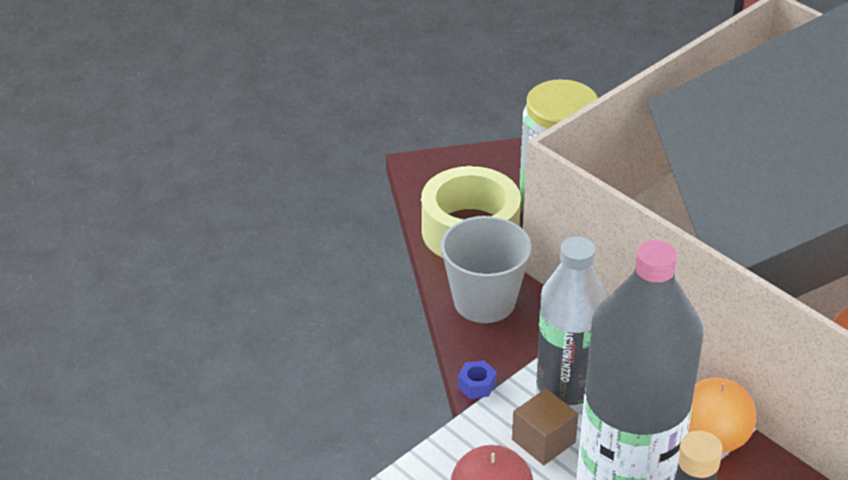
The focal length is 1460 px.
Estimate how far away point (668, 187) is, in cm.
164.6
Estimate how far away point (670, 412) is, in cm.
116.0
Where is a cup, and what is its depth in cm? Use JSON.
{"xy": [485, 256], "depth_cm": 151.7}
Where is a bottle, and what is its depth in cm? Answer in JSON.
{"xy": [640, 374], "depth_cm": 112.7}
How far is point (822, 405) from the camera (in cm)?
129.5
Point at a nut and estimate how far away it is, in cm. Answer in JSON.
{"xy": [479, 373], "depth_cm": 142.7}
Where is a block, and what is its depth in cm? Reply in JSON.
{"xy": [544, 426], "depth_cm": 132.8}
